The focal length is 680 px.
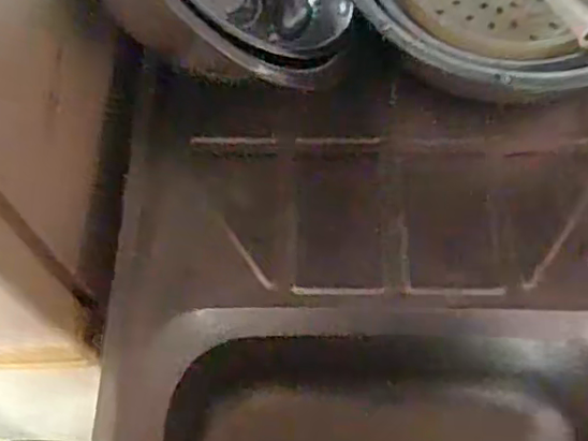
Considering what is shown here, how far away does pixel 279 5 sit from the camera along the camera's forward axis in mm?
702

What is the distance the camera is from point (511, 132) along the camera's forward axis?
26.99 inches

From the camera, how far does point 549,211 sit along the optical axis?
63.4cm

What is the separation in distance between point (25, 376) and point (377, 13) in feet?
2.648

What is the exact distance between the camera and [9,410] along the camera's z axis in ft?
3.523

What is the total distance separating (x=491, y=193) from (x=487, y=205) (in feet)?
0.044

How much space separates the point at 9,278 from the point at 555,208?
1.564ft

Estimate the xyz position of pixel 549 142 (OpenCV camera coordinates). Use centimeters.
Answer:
(25.2, -7.7, 66.9)

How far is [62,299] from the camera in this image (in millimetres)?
578

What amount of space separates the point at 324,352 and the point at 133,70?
0.322m

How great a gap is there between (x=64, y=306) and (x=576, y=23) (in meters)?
0.520

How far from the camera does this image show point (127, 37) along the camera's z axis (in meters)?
0.603

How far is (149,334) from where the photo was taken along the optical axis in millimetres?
586

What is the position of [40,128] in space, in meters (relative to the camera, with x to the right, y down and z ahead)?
(-0.213, -0.077, 0.569)

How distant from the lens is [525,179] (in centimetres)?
65.3

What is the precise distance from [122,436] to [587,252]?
1.413 feet

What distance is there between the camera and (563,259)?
60.8cm

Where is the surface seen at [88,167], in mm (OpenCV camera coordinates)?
(-186, -47, 612)
